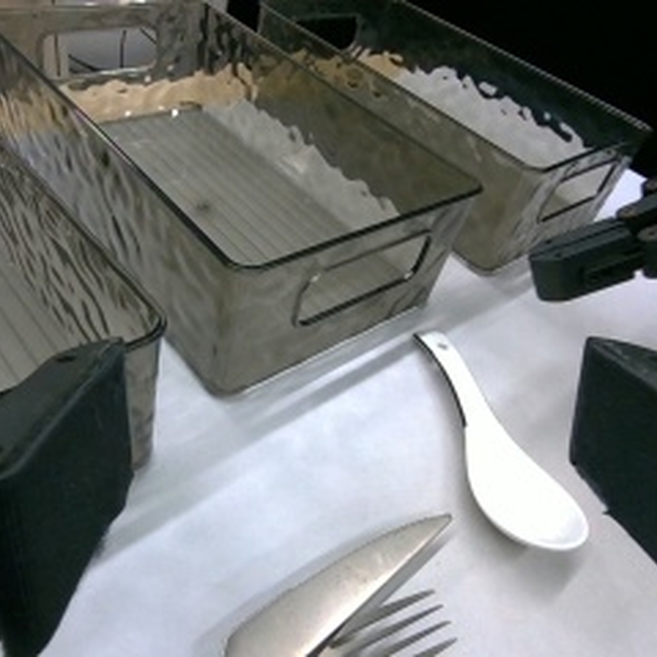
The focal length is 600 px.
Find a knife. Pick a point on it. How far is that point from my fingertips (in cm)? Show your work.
Where the fingertips would meet: pixel (357, 368), depth ≈ 11.4 cm
Knife: pixel (338, 592), depth ≈ 21.0 cm
Forward = object depth − fingertip depth = 21.0 − 11.4 = 9.6 cm
Right of the fingertips ≈ 0.2 cm
Down from the fingertips ≈ 8.6 cm
Total distance = √(forward² + right² + down²) = √(9.6² + 0.2² + 8.6²) = 12.9 cm
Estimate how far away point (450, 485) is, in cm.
25.8
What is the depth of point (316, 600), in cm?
20.5
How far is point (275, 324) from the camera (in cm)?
24.8
